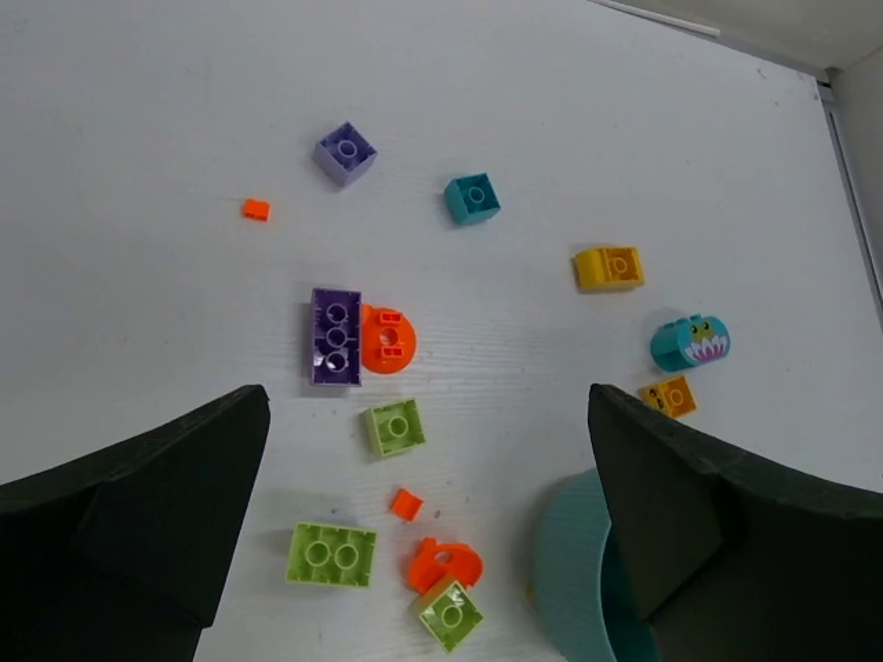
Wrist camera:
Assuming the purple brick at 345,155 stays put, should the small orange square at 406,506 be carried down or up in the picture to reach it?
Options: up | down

up

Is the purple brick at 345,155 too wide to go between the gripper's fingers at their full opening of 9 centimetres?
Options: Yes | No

No

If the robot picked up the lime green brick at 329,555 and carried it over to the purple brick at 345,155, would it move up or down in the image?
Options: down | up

up

